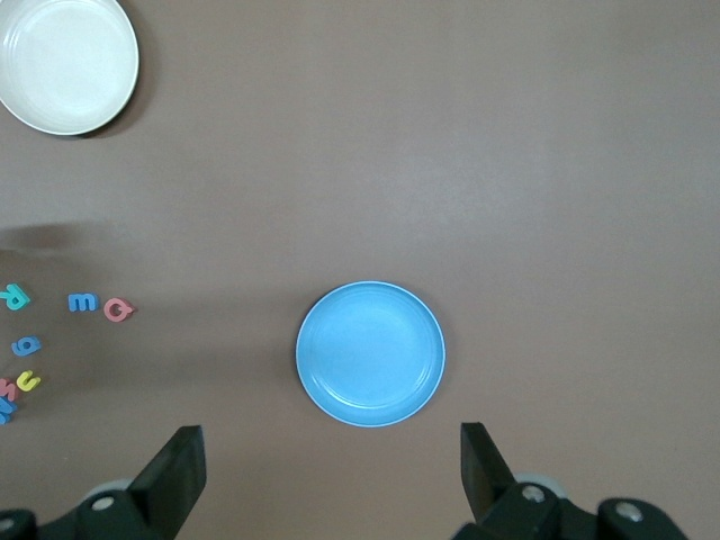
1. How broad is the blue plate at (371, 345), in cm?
19.5 cm
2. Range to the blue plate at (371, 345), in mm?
591 mm
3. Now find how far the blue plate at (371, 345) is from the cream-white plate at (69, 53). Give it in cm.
55.8 cm
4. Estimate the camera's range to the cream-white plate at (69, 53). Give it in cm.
56.9 cm
